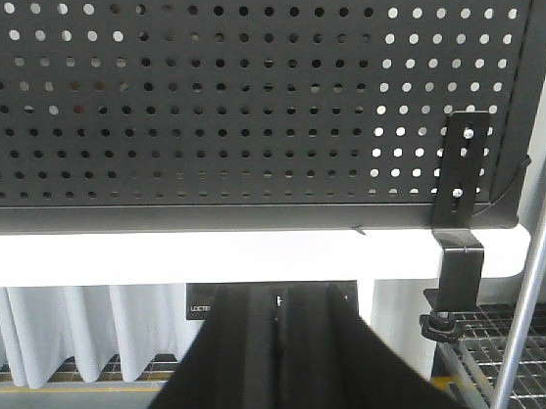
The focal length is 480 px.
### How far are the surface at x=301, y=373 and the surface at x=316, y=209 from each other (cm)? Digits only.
30.1

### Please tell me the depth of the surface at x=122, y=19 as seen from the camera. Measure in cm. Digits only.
31.4

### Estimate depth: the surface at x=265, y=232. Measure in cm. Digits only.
38.5

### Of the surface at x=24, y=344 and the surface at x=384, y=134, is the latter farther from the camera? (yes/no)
no

